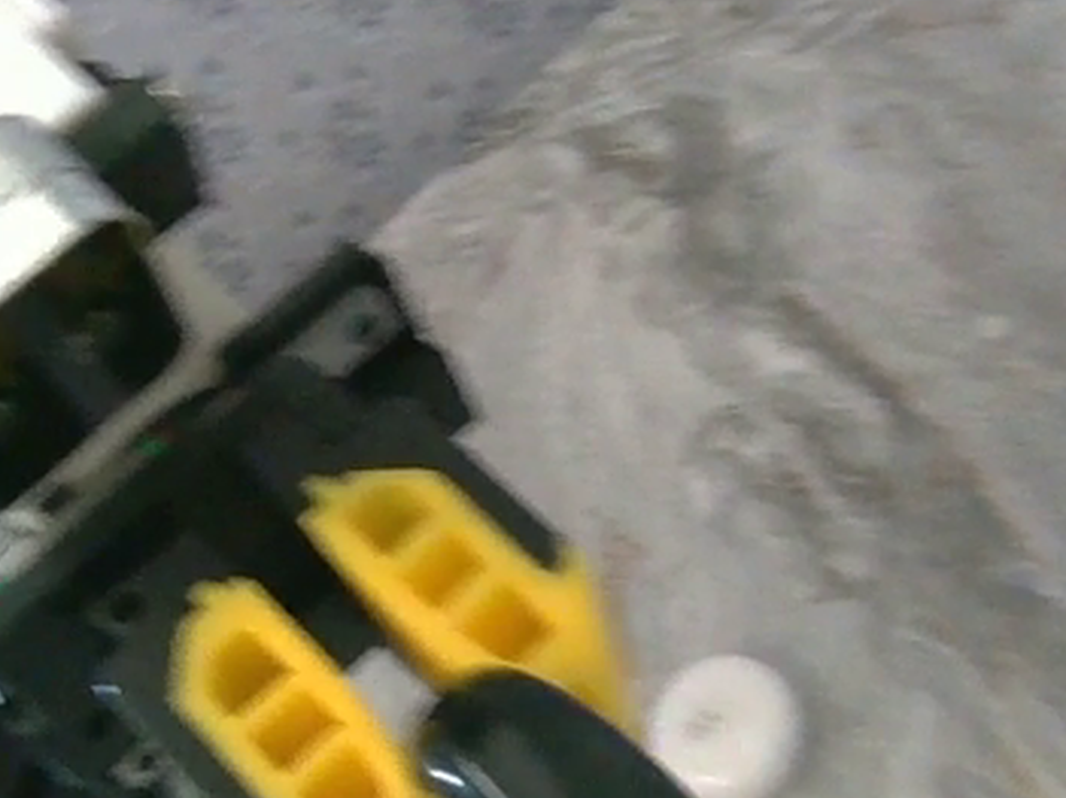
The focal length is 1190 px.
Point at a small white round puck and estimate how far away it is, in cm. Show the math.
Location: (730, 711)
Opposite edges: (677, 676), (782, 781)
Apparent size = √((782 - 677)² + (781 - 676)²) = 148 px
Physical size ≈ 4.6 cm
Depth = focal length · physical size / apparent size = 1190 · 4.6 / 148 = 37.0 cm
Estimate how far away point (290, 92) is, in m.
0.707
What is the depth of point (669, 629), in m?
0.422
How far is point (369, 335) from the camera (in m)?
0.213
